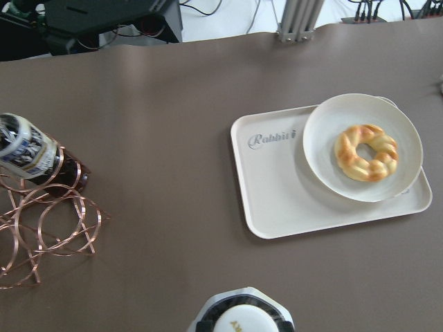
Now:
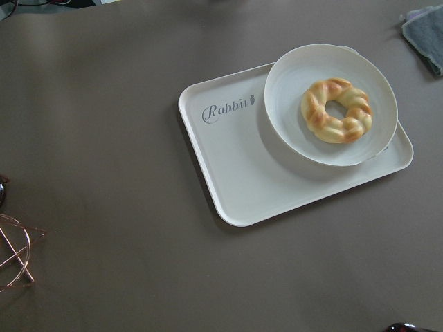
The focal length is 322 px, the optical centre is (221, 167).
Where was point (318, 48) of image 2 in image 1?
[357, 97]
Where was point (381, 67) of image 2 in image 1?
[415, 119]
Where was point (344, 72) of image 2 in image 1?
[379, 121]
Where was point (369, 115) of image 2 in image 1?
[394, 161]
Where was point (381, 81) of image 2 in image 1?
[412, 133]
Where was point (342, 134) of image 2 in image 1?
[366, 174]
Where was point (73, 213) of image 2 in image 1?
[135, 204]
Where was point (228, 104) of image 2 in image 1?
[271, 135]
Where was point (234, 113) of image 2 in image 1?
[276, 143]
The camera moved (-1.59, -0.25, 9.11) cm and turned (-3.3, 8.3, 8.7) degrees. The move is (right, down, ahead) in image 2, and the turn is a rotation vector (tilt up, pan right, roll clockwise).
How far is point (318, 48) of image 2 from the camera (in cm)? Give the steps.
In image 1: (357, 97)
Lens distortion: small
With the camera's turn undone = (357, 97) rotated by (3.3, -8.3, -8.7) degrees = (294, 65)
Parallax in x = 294 - 318 = -24 px
Pixels from centre = 294 - 221 = 73 px
Depth = (focal length * move right - pixels from centre * move ahead) / parallax = (322 * (-1.59) - 73 * 9.11) / (-24) = (-511.98 - 665.03) / (-24) = -1177.01 / (-24) = 49.0 cm
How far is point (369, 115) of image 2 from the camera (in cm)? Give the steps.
In image 1: (394, 161)
Lens distortion: small
With the camera's turn undone = (394, 161) rotated by (3.3, -8.3, -8.7) degrees = (335, 122)
Parallax in x = 335 - 369 = -34 px
Pixels from centre = 335 - 221 = 114 px
Depth = (focal length * move right - pixels from centre * move ahead) / parallax = (322 * (-1.59) - 114 * 9.11) / (-34) = (-511.98 - 1038.54) / (-34) = -1550.52 / (-34) = 45.6 cm
